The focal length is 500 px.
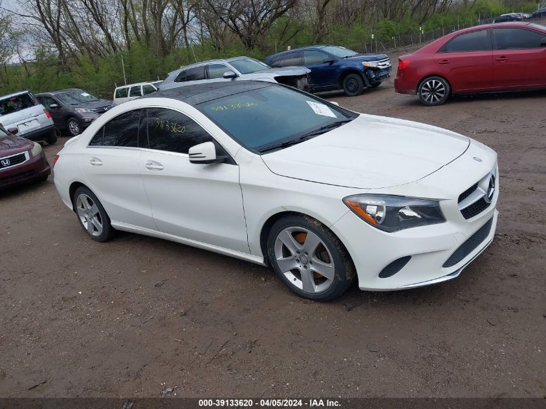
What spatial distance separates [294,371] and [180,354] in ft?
2.73

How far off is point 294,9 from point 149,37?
8.63 metres

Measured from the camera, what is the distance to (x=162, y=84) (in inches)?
607

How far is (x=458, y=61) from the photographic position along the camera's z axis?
10284 millimetres

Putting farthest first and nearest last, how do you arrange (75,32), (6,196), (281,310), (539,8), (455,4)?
(539,8) > (455,4) > (75,32) > (6,196) > (281,310)

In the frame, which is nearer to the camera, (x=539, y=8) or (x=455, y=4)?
(x=455, y=4)

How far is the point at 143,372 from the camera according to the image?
3.31 metres

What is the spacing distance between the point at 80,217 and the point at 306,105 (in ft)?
9.87

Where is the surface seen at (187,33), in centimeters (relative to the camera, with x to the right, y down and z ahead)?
(-520, -1048, 3072)

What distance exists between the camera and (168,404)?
2.99 m

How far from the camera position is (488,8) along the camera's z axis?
206 ft

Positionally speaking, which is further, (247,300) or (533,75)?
(533,75)

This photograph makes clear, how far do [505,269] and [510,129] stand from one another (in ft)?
16.8

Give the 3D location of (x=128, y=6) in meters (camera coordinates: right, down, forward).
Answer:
(-8.91, -12.24, 30.96)

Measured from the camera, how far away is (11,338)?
3995 millimetres

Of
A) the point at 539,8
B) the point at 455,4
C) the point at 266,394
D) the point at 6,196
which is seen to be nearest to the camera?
the point at 266,394

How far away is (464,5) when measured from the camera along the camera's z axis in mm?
56796

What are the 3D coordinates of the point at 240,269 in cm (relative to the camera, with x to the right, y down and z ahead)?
(-29, 59, 457)

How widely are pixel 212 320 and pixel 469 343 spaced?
1.82 metres

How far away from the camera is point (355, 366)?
3.07 meters

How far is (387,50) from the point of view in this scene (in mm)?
34443

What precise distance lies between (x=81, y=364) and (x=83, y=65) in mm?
27286

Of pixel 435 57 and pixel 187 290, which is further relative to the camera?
pixel 435 57
